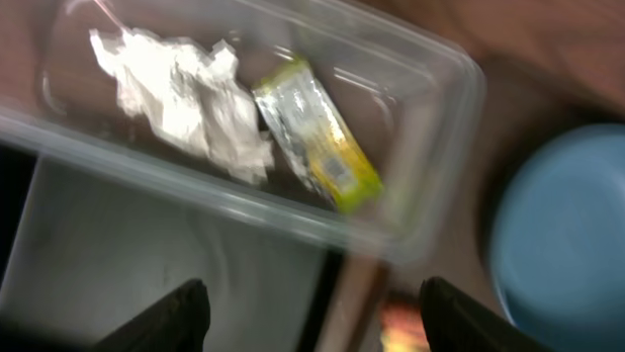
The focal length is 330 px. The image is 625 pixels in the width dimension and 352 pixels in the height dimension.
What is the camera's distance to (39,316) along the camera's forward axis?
0.879ft

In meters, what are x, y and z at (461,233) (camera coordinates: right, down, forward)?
(0.139, 0.053, 0.305)

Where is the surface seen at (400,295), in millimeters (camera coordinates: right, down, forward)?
(82, 110, 301)

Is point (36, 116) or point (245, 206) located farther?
point (36, 116)

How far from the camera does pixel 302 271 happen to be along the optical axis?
28.9 centimetres

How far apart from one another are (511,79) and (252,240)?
0.277 meters

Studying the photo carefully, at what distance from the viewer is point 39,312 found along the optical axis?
10.55 inches

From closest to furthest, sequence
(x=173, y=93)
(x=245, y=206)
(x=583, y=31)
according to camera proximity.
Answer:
1. (x=245, y=206)
2. (x=173, y=93)
3. (x=583, y=31)

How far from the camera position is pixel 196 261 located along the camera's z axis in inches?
10.97

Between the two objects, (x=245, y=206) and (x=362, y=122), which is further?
(x=362, y=122)

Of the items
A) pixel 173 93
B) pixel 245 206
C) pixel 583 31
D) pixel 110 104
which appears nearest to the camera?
pixel 245 206

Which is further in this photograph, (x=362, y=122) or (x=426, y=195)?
(x=362, y=122)

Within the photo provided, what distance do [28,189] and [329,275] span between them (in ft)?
0.845

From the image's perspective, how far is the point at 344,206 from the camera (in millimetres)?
271

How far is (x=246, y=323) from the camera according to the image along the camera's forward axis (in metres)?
0.286

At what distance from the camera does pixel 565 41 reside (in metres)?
0.305

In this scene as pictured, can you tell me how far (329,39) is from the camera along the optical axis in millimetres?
230

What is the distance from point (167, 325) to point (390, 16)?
294 millimetres

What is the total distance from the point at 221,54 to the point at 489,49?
23.6cm

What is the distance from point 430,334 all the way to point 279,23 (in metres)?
0.218

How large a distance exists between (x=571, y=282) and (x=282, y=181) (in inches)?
11.65

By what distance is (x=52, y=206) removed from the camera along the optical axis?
26.5cm

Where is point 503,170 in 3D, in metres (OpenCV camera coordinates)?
(0.178, -0.005, 0.306)
